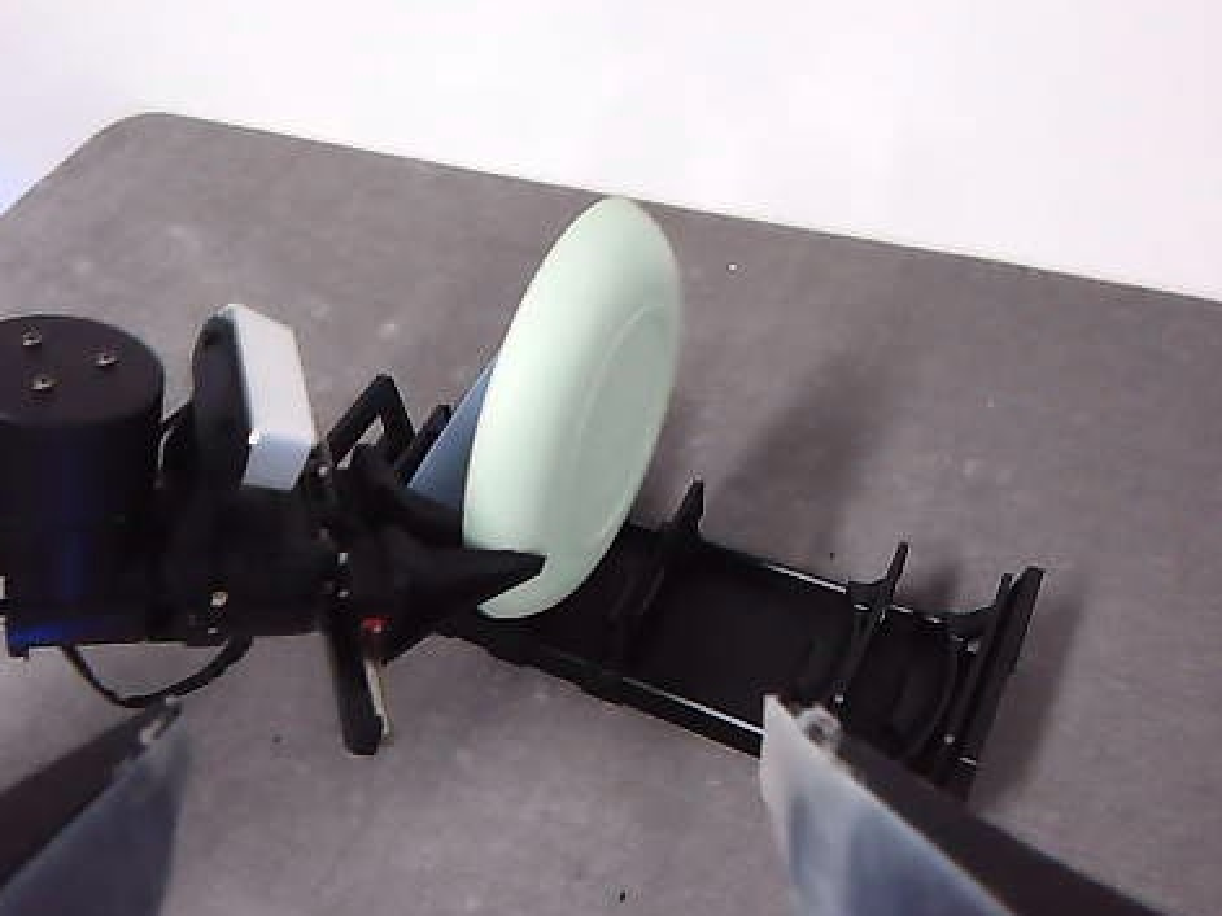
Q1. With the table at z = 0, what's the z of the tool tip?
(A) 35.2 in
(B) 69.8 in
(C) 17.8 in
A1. C

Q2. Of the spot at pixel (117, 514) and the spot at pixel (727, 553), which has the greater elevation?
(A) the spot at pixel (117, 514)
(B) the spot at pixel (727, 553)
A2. A

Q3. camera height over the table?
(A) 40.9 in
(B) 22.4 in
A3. B

